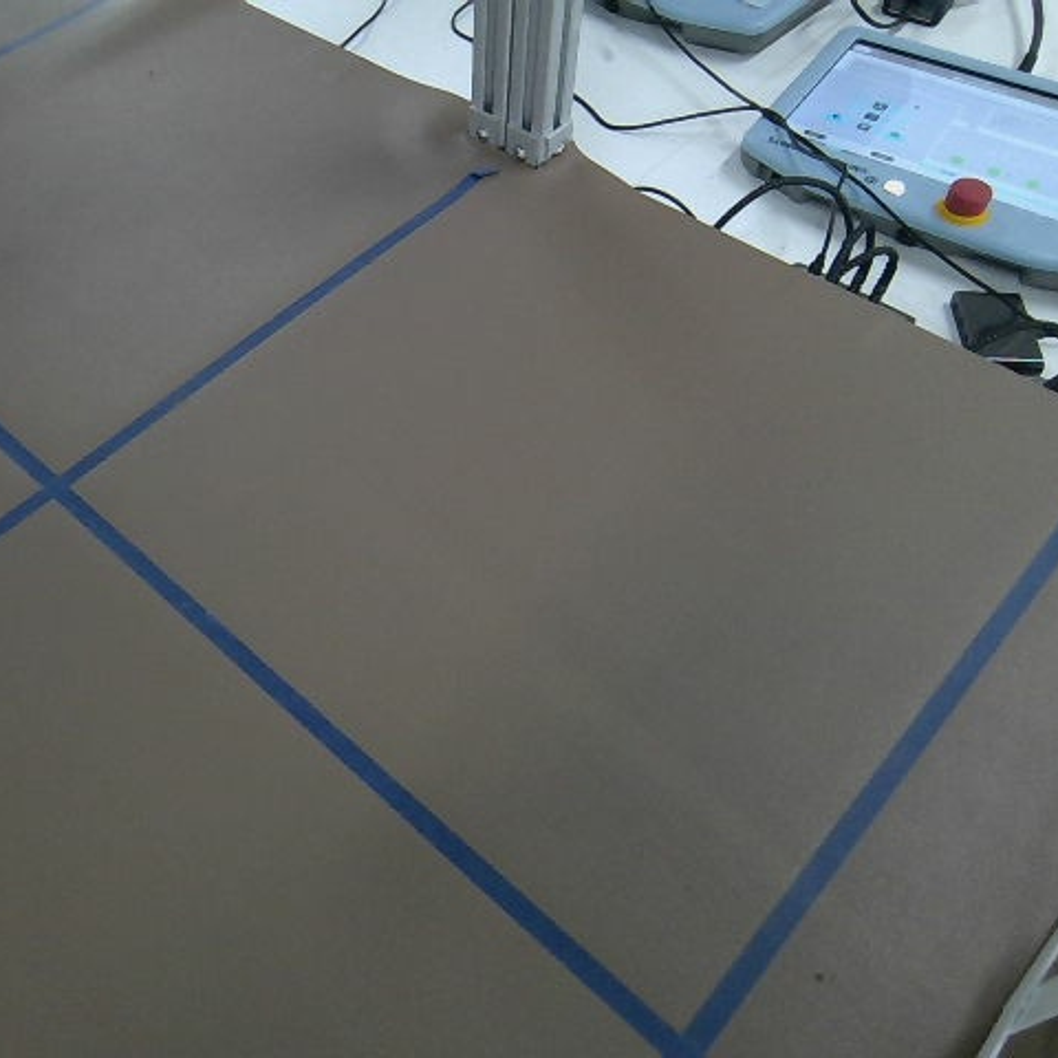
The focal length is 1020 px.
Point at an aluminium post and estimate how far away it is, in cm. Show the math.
Position in the image: (523, 76)
Edges: (470, 83), (574, 83)
Span in the image = 574 − 470 = 104 px
True span ≈ 6.9 cm
Depth = focal length × true span / span in the image = 1020 × 6.9 / 104 = 67.7 cm
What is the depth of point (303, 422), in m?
0.558
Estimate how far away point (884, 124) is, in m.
0.810
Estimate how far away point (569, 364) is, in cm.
57.2
